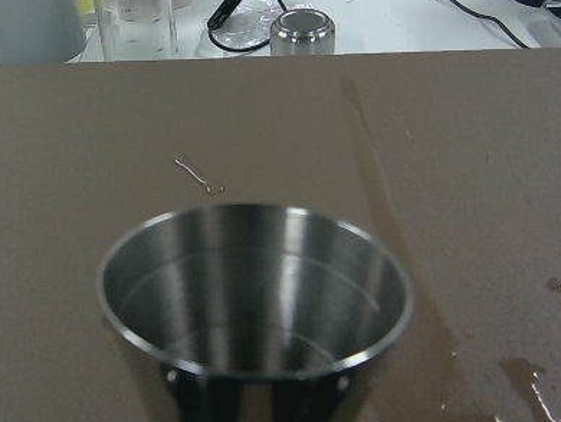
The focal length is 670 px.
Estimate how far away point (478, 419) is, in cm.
22.7
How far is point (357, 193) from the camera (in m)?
0.324
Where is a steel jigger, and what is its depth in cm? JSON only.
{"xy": [255, 306], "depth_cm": 20.9}
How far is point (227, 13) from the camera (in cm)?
66.6
